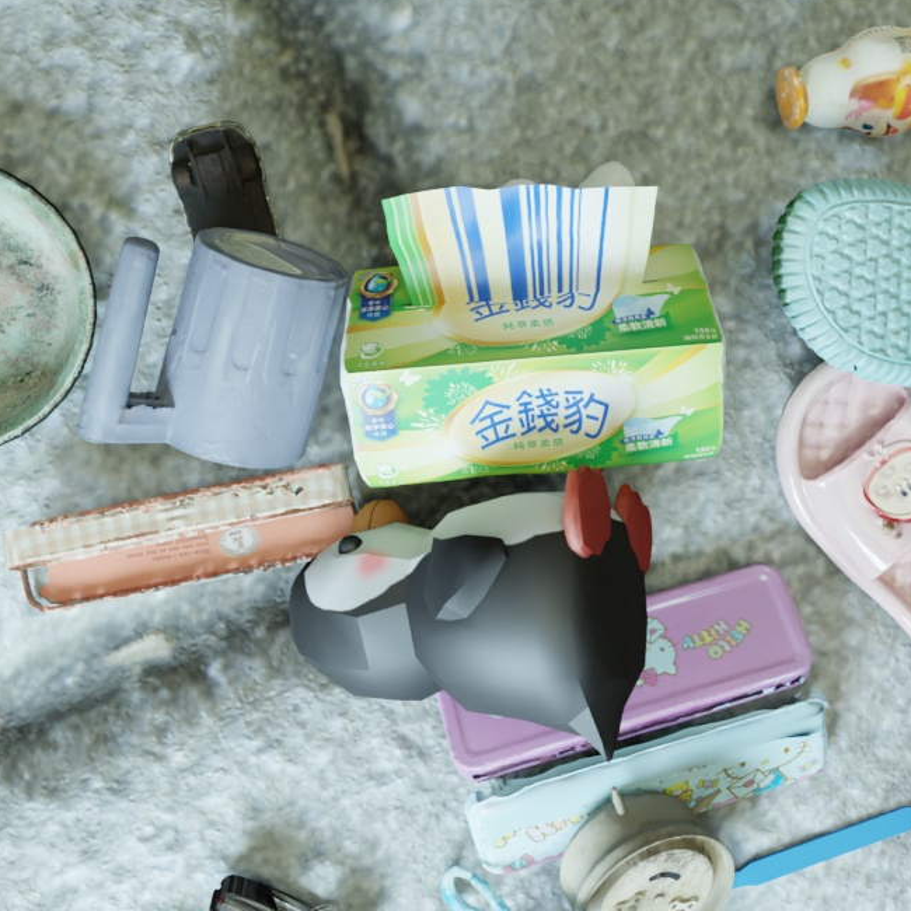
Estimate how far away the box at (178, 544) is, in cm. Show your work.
Opposite edges: (8, 569), (352, 501)
True size ≈ 19.0 cm
Size in pixels = √((352 − 8)² + (569 − 501)²) = 351 px
Focal length ≈ 1290 px
Distance from the camera = focal length × true size ÷ size in pixels = 1290 × 19.0 ÷ 351 = 69.8 cm
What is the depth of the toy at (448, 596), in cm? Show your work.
Opposite edges: (290, 612), (646, 612)
True size ≈ 18.5 cm
Size in pixels = 646 − 290 = 356 px
Distance from the camera = focal length × true size ÷ size in pixels = 1290 × 18.5 ÷ 356 = 67.0 cm
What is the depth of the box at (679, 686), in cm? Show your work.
Opposite edges: (457, 770), (813, 657)
True size ≈ 21.2 cm
Size in pixels = √((813 − 457)² + (770 − 657)²) = 374 px
Distance from the camera = focal length × true size ÷ size in pixels = 1290 × 21.2 ÷ 374 = 73.1 cm
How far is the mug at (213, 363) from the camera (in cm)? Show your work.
Opposite edges: (247, 230), (201, 459)
True size ≈ 12.0 cm
Size in pixels = √((247 − 201)² + (459 − 230)²) = 234 px
Distance from the camera = focal length × true size ÷ size in pixels = 1290 × 12.0 ÷ 234 = 66.2 cm
